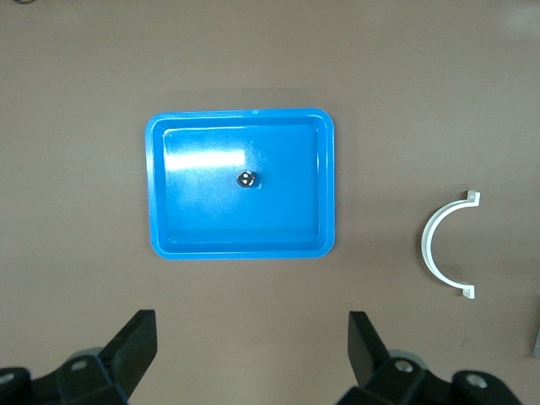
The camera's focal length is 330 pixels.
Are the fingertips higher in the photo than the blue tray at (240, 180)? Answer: no
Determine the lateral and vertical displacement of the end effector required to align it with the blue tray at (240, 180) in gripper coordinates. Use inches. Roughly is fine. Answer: 2in left and 3in up
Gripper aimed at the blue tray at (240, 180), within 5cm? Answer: no
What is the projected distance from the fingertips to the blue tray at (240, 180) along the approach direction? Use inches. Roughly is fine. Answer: 16in
